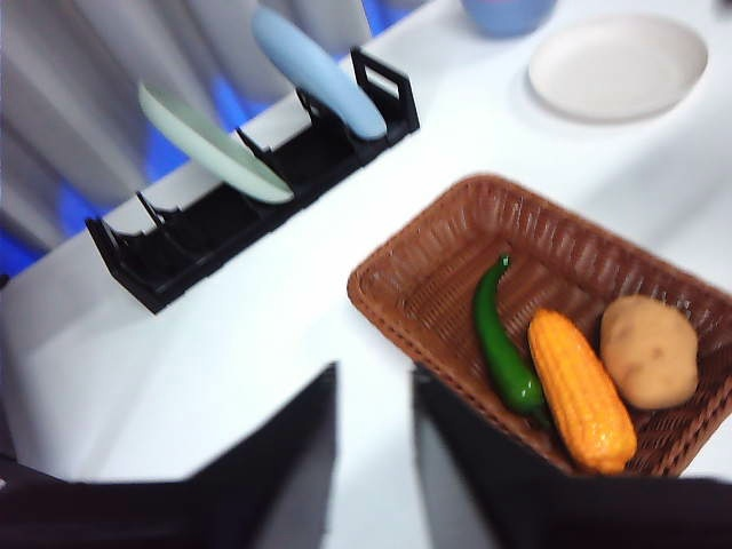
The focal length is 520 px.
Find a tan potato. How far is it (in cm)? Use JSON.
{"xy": [650, 349], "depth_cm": 36.1}
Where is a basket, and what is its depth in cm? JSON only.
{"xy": [459, 241], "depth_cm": 52.9}
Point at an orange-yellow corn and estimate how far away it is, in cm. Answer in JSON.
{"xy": [581, 388], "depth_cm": 37.1}
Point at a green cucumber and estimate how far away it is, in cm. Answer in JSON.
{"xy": [500, 344], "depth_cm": 42.5}
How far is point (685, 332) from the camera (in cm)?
37.1
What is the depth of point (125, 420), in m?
0.525
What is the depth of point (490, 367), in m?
0.426
